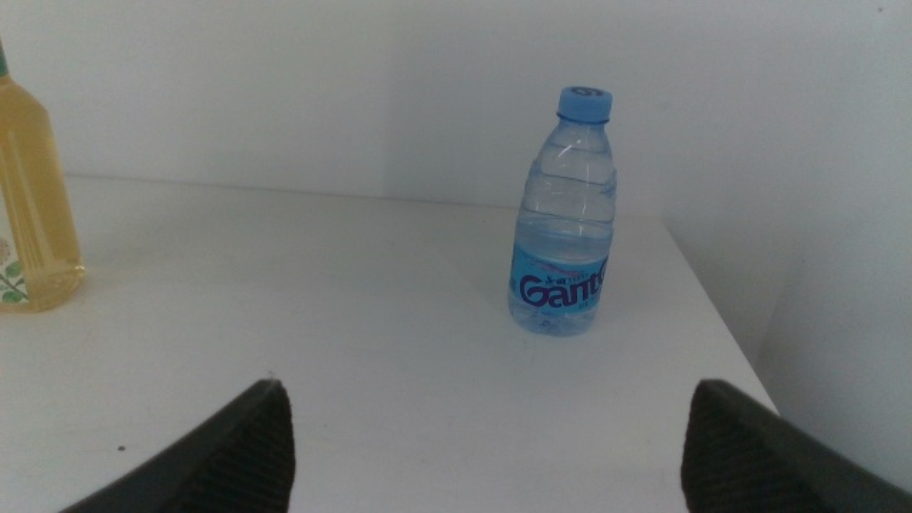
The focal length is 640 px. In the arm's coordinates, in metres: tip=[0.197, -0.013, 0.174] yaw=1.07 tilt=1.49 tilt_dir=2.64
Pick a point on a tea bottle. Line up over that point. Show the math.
Tea bottle: at (29, 200)
Where the gripper would land: below the image
Gap right in the image ~ -0.264 m
Gap up in the image ~ 0.274 m
Image right, in the arm's axes = (cos(yaw), sin(yaw)) = (cos(1.07), sin(1.07)) = (0.480, 0.877)
Image up, in the arm's axes = (-sin(yaw), cos(yaw)) = (-0.877, 0.480)
Move = gap right * image right + gap up * image up = -0.264 * (0.480, 0.877) + 0.274 * (-0.877, 0.480) = (-0.367, -0.100) m
Target = tip + move = (0.197, -0.013) + (-0.367, -0.100) = (-0.170, -0.113) m
Length of the move = sqrt((-0.367)**2 + (-0.100)**2) = 0.380 m
Lined up before the move (within 0.02 m)? 0.380 >= 0.02, so no
